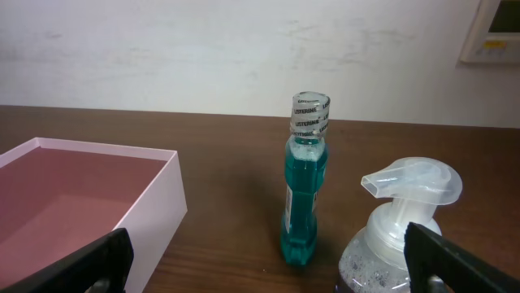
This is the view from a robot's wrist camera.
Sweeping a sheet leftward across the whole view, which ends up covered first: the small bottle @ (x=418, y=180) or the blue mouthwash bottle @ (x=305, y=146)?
the small bottle

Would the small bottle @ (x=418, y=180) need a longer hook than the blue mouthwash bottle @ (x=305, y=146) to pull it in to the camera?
no

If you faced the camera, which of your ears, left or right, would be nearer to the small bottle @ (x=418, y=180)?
left

